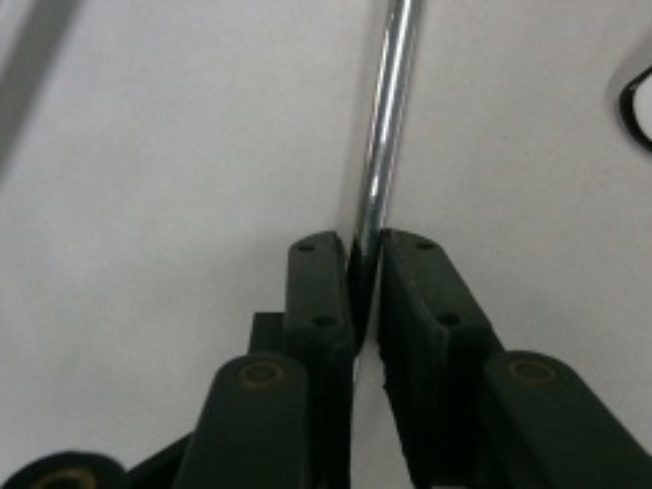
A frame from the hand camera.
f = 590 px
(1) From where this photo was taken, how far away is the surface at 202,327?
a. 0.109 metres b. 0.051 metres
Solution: a
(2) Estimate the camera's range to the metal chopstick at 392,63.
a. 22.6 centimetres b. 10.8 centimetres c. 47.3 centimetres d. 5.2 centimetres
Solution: b
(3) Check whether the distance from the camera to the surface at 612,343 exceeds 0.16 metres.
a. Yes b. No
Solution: b
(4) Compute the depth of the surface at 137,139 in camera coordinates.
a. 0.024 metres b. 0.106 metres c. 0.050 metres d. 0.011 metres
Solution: b
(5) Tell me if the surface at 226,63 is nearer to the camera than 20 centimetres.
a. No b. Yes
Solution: b
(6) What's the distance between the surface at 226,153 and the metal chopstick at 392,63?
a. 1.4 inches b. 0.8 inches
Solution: a
